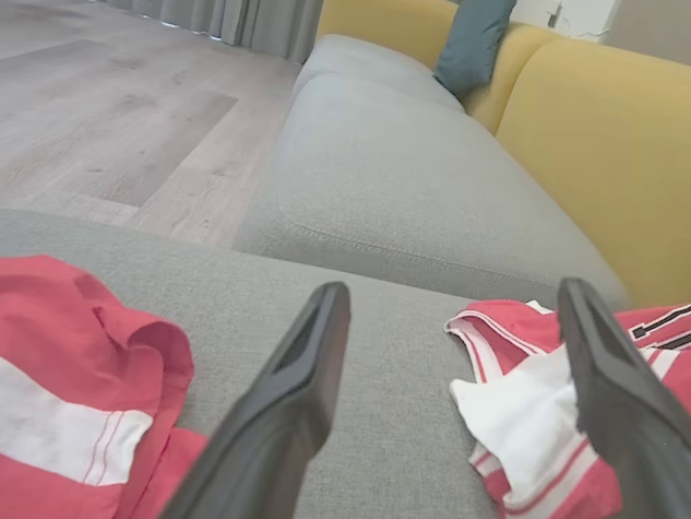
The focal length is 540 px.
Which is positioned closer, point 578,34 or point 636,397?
point 636,397

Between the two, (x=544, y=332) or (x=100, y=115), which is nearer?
(x=544, y=332)

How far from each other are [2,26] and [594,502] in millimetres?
2800

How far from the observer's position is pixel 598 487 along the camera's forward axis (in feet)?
0.865

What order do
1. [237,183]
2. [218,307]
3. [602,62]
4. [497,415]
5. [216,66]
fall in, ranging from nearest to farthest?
1. [497,415]
2. [218,307]
3. [602,62]
4. [237,183]
5. [216,66]

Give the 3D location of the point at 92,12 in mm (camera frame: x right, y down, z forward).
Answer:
(-1366, -1352, 3155)

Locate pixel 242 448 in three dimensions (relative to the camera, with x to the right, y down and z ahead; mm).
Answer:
(-13, 24, 72)

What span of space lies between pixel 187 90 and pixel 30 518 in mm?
2287

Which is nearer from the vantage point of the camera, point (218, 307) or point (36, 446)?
point (36, 446)

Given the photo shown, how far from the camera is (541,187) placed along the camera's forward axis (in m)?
1.215

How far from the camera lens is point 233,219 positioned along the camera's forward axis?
4.521 feet

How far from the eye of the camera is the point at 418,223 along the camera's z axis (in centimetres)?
70.2

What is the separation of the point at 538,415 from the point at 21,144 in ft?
4.954

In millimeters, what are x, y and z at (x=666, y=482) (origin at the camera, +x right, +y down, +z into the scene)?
(37, 26, 57)

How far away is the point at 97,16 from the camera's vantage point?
10.177ft

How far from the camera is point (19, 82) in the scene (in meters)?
1.838

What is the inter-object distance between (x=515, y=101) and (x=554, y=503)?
1466 mm

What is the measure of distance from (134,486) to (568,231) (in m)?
0.813

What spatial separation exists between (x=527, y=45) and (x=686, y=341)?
5.167 feet

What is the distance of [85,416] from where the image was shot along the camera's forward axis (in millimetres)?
255

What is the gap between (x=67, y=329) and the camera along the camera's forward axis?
0.275m

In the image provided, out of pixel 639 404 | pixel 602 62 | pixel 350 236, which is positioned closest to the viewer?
pixel 639 404

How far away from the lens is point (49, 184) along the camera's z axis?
1.308 metres
